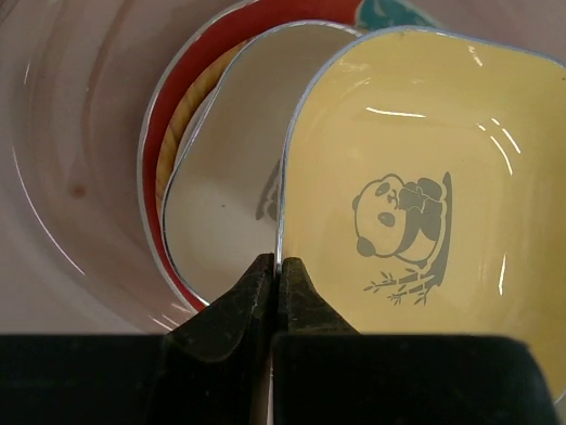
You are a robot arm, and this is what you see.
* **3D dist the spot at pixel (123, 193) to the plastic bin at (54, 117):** 0.06 meters
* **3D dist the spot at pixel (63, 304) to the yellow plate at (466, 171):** 0.24 meters
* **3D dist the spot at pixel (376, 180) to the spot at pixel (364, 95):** 0.04 meters
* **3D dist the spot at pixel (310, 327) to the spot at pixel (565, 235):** 0.16 meters
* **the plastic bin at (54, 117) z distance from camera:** 0.24 meters
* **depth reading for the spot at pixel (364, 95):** 0.18 meters
